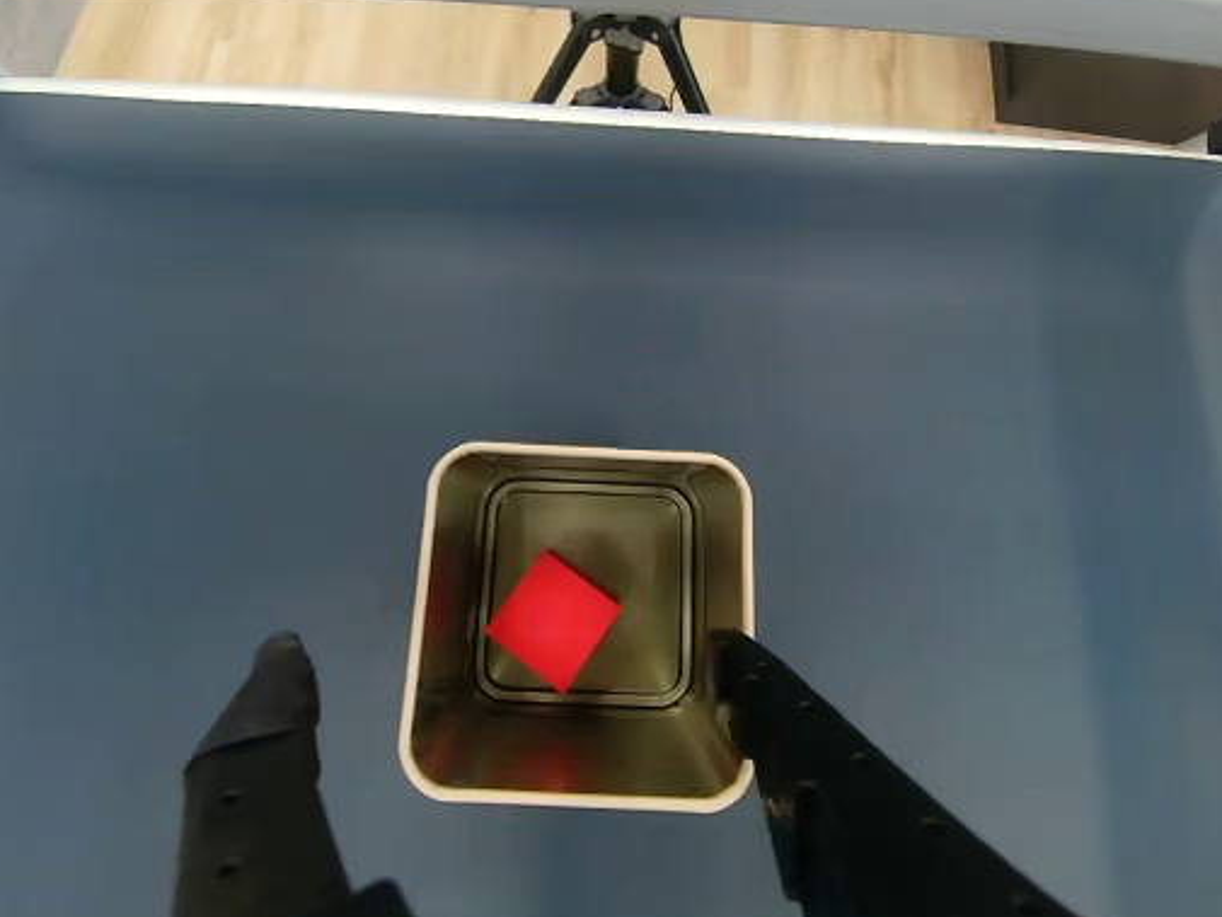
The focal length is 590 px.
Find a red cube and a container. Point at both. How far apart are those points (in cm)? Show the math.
Red cube: at (555, 618), depth ≈ 18.3 cm
Container: at (652, 526), depth ≈ 21.4 cm
Difference in the image plane ≈ 3.9 cm
Depth difference = 21.4 - 18.3 = 3.1 cm
Straight-line distance = √(difference in the image plane² + depth difference²) = √(3.9² + 3.1²) = 5.0 cm
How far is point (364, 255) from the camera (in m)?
0.236
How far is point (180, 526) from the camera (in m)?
0.220
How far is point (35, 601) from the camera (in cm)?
21.3
